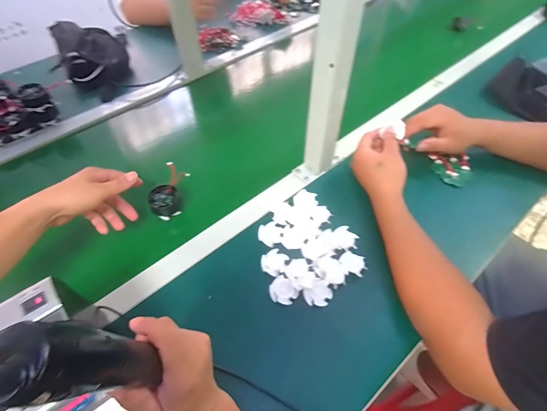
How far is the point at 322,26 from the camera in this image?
41.2 cm

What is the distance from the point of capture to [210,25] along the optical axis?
2.942 ft

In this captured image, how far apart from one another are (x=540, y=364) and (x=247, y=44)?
89.7 cm

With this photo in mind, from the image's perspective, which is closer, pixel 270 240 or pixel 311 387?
pixel 311 387

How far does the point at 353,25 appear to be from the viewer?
0.404m

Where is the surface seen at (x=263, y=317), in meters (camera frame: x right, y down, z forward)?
(-0.015, 0.159, 0.460)

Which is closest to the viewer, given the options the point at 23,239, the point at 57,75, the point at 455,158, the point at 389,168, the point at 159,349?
the point at 159,349

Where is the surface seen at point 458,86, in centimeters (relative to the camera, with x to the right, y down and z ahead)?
(44.3, -28.4, 77.4)

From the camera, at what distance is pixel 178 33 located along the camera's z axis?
744 mm

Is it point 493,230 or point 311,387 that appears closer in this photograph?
point 311,387

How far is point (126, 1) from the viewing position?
0.906 meters

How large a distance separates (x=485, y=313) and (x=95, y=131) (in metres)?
0.795

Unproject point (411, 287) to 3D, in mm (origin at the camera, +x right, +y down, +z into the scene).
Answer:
(183, 109, 427)

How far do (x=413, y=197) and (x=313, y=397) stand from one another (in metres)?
0.386

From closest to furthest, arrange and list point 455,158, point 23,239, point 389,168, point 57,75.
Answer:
point 23,239 → point 389,168 → point 455,158 → point 57,75

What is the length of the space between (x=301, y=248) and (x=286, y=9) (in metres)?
0.892

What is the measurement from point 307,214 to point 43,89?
58.7 cm

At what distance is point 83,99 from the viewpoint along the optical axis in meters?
0.728

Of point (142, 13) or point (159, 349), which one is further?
point (142, 13)

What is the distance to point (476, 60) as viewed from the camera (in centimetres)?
84.1

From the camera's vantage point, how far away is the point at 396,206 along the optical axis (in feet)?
1.662

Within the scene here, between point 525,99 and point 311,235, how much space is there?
597 millimetres

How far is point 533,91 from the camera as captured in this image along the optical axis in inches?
27.94
